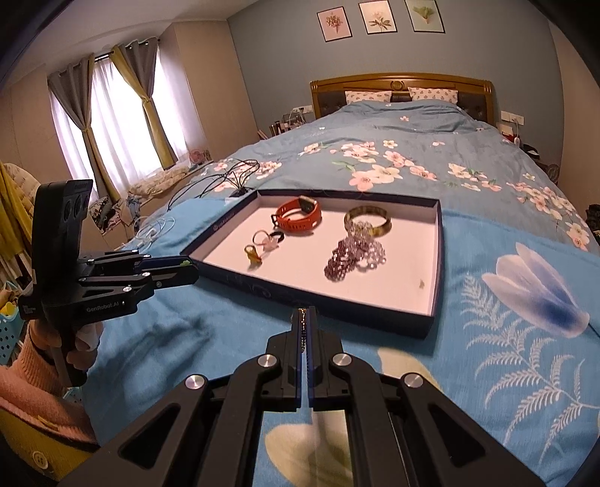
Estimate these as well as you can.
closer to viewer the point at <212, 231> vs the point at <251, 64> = The point at <212, 231>
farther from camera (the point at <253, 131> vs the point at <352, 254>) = The point at <253, 131>
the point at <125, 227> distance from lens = 5 feet
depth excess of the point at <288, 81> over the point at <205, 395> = 6 feet
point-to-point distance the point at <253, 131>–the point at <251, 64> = 3 feet
